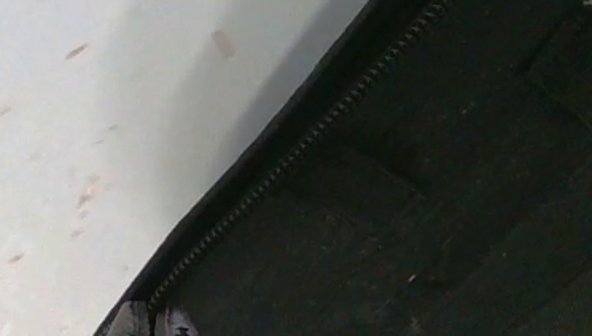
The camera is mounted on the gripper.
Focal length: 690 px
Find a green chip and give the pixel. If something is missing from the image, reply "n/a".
n/a
